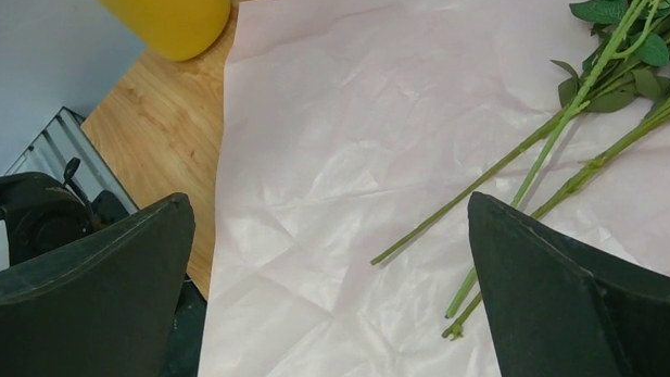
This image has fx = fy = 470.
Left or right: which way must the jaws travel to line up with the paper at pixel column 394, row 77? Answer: right
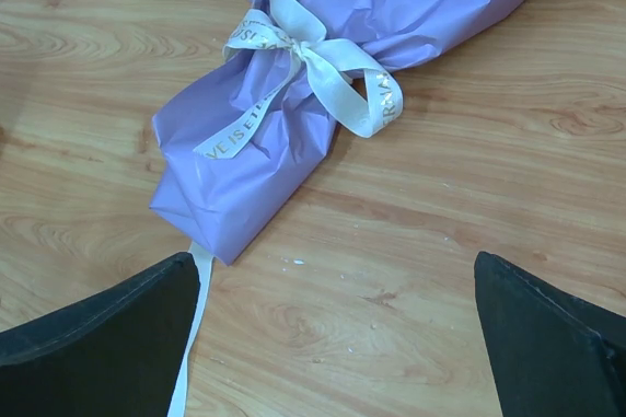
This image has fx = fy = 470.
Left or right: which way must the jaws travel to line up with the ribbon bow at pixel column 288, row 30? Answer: left
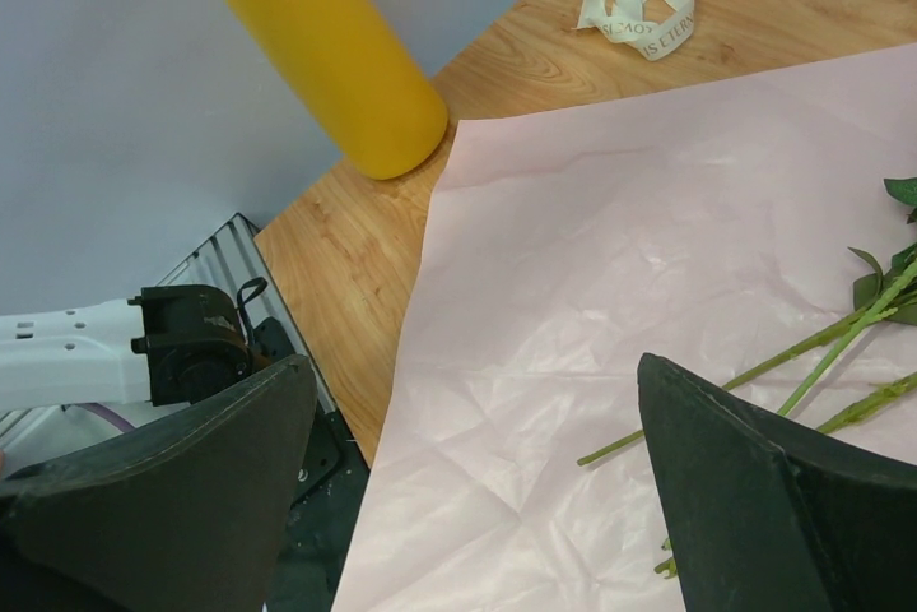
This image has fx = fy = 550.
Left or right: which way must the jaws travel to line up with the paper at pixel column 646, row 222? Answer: right
